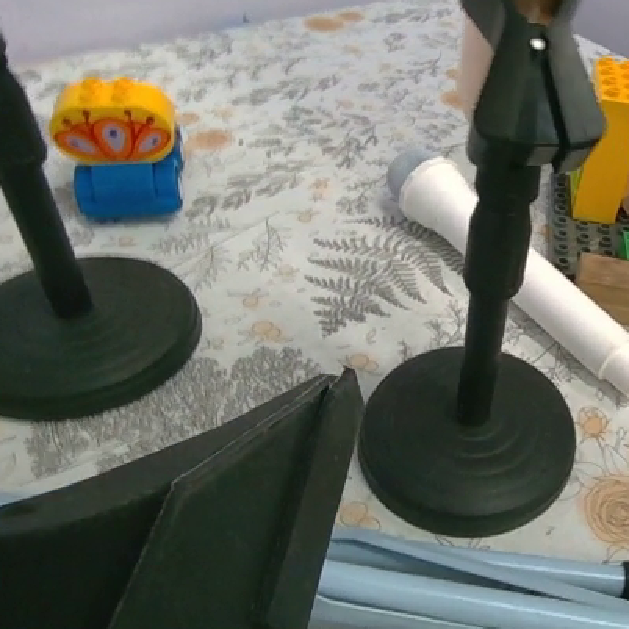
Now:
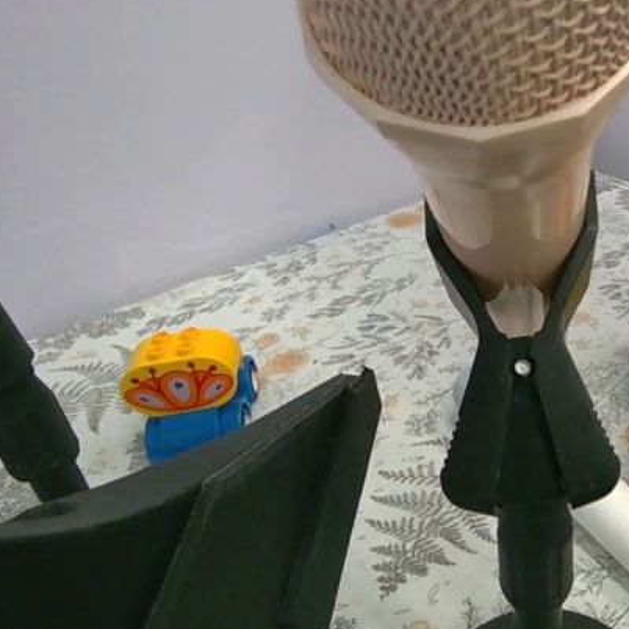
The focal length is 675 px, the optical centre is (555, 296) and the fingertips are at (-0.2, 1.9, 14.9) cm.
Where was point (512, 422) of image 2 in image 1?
[528, 85]
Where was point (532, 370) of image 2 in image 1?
[546, 46]
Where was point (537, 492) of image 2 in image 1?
[546, 145]
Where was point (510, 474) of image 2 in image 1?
[524, 122]
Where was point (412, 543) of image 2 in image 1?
[349, 298]
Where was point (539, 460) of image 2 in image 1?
[546, 119]
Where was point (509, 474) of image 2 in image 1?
[523, 121]
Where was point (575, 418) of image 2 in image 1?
[574, 99]
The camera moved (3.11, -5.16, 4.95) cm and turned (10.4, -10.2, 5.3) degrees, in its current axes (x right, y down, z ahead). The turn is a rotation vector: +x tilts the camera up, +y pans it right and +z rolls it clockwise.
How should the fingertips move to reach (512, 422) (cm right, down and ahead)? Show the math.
Same point in image 1: (528, 85)
Lens distortion: small
Corrected for the turn = (528, 85) rotated by (-10.4, 10.2, -5.3) degrees = (634, 211)
Disparity in y = 211 - 422 = -211 px
Pixels from centre = 211 - 296 = -85 px
Depth = (focal length × move down - pixels from centre × move ahead) / disparity = (675 × (-5.16) - (-85) × 4.95) / (-211) = (-3483 - (-420.75)) / (-211) = -3062.25 / (-211) = 14.5 cm
Right of the camera = (x - centre x) × depth / focal length = (512 - 555) × 14.5 / 675 = -0.9 cm
Down from the camera = (y - centre y) × depth / focal length = (422 - 296) × 14.5 / 675 = 2.7 cm
Offset = (right, down, depth) - fingertips = (-0.9, 2.7, 14.5) - (-0.2, 1.9, 14.9) = (-0.7, 0.8, -0.4) cm
Between the fingers? yes
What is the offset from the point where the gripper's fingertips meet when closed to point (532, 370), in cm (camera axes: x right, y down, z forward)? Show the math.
Same point in image 1: (546, 46)
Lens distortion: small
Corrected for the turn = (546, 46) rotated by (-10.4, 10.2, -5.3) degrees = (648, 173)
Disparity in y = 173 - 370 = -197 px
Pixels from centre = 173 - 296 = -123 px
Depth = (focal length × move down - pixels from centre × move ahead) / disparity = (675 × (-5.16) - (-123) × 4.95) / (-197) = (-3483 - (-608.85)) / (-197) = -2874.15 / (-197) = 14.6 cm
Right of the camera = (x - centre x) × depth / focal length = (532 - 555) × 14.6 / 675 = -0.5 cm
Down from the camera = (y - centre y) × depth / focal length = (370 - 296) × 14.6 / 675 = 1.6 cm
Offset = (right, down, depth) - fingertips = (-0.5, 1.6, 14.6) - (-0.2, 1.9, 14.9) = (-0.3, -0.3, -0.3) cm
Between the fingers? yes
